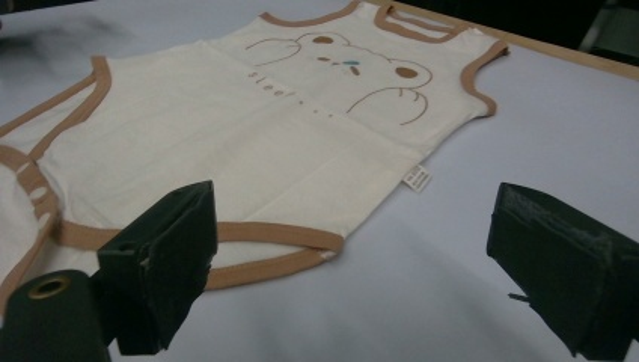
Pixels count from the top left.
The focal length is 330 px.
* **camera-to-side-seam label distance (cm):** 20.3
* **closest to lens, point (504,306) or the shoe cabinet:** can't see any shoe cabinet
* **depth of point (17,255) (cm):** 15.8
* **point (94,196) distance from lens (cm):** 18.7
